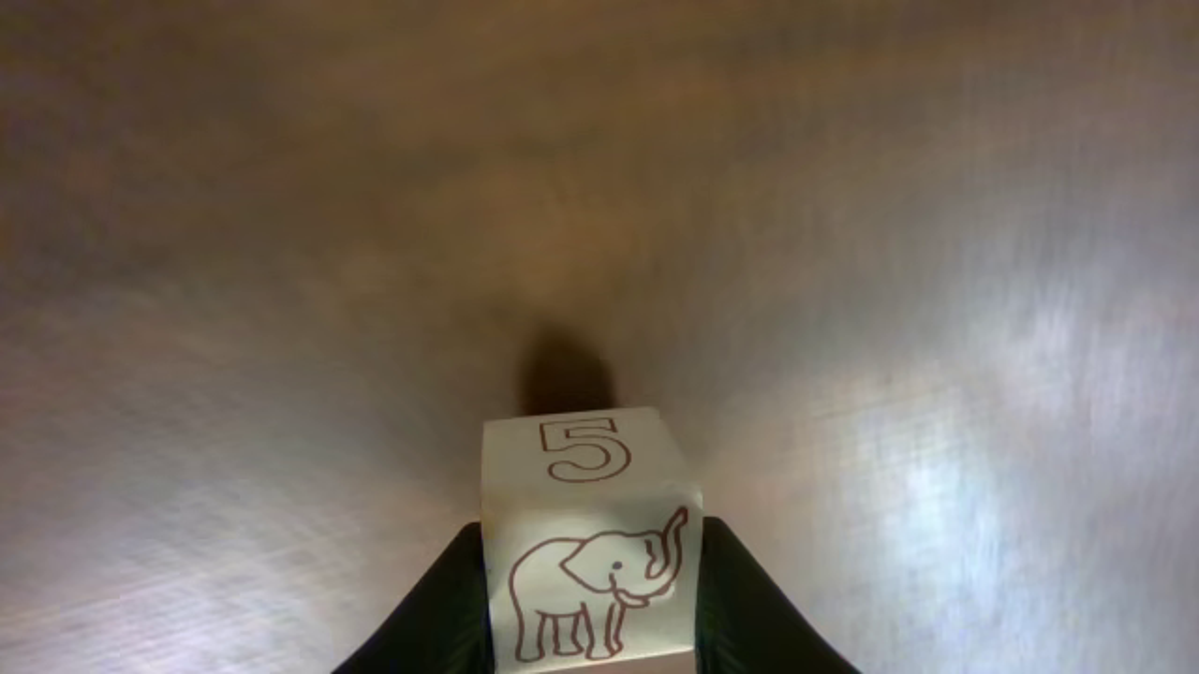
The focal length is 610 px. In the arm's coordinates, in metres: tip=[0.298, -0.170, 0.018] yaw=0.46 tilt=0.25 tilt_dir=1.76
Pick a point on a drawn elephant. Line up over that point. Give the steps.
Drawn elephant: pixel (592, 577)
Where the gripper would land: (595, 553)
Gap right in the image: about -0.001 m
Gap up in the image: about 0.000 m
Image right, in the arm's axes = (cos(yaw), sin(yaw)) = (cos(0.46), sin(0.46)) = (0.896, 0.444)
Image up, in the arm's axes = (-sin(yaw), cos(yaw)) = (-0.444, 0.896)
Move = gap right * image right + gap up * image up = -0.001 * (0.896, 0.444) + 0.000 * (-0.444, 0.896) = (-0.001, 0.000) m
New position = tip + move = (0.298, -0.170) + (-0.001, 0.000) = (0.297, -0.170) m
Distance to move = sqrt((-0.001)^2 + 0.000^2) = 0.001 m
Lined up already (within 0.02 m)? 0.001 < 0.02, so yes
